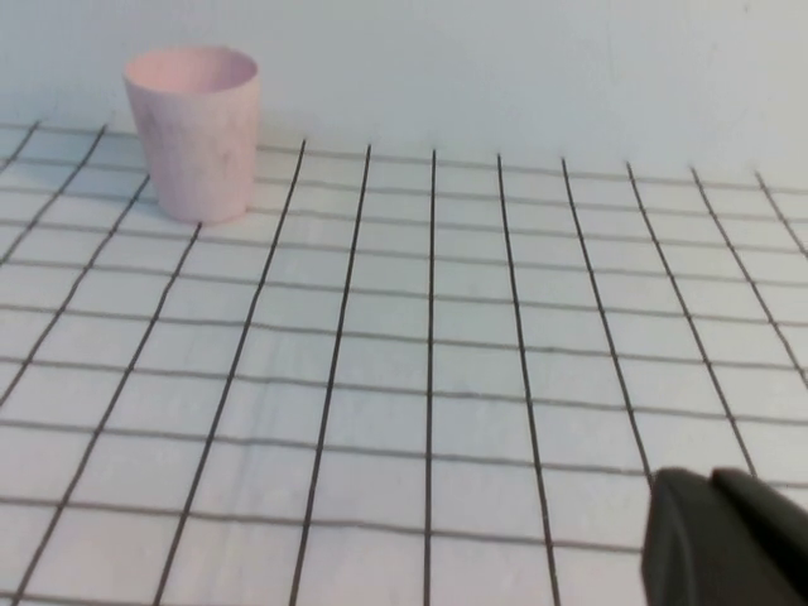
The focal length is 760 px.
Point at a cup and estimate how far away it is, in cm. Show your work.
Location: (195, 131)
Edges: (139, 135), (256, 135)
Size in pixels = 256 - 139 = 117 px
Physical size ≈ 6.4 cm
Distance = focal length × physical size / size in pixels = 760 × 6.4 / 117 = 41.6 cm
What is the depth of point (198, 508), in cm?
29.8
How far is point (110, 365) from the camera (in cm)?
35.2
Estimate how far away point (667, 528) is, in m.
0.10
